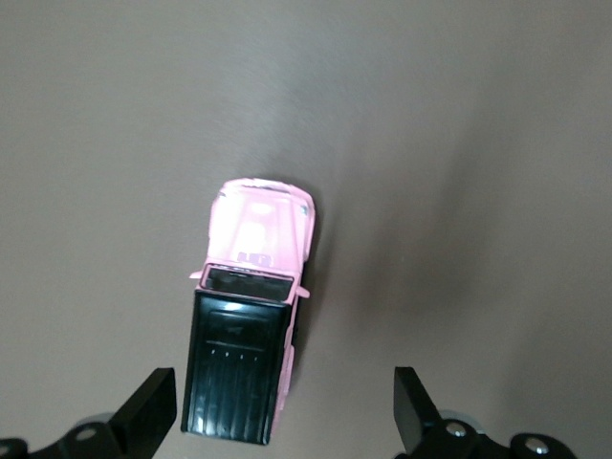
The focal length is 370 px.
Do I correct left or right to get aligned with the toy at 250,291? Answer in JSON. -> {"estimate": "left"}
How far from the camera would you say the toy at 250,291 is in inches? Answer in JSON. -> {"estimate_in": 6.4}
